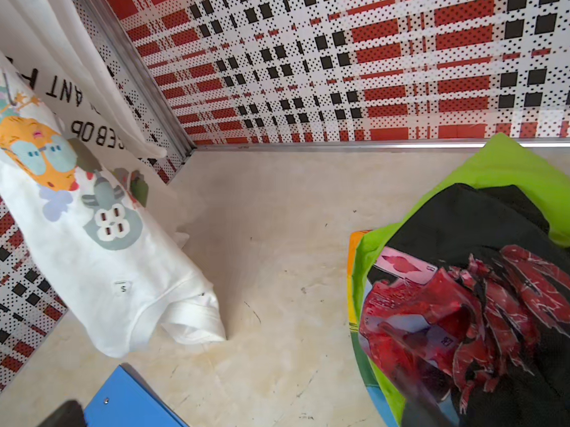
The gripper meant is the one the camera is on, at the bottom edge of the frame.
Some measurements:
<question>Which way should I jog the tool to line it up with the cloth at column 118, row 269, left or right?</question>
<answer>Left.</answer>
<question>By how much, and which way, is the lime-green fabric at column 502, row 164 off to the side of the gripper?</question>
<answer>Right 24.7 cm.</answer>
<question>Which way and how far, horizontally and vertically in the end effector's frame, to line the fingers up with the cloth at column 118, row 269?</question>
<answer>Left 12.6 cm, then down 10.1 cm.</answer>
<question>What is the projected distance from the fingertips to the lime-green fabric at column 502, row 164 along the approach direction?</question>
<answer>25.1 cm.</answer>
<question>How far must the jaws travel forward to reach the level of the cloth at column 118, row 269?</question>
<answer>22.6 cm.</answer>
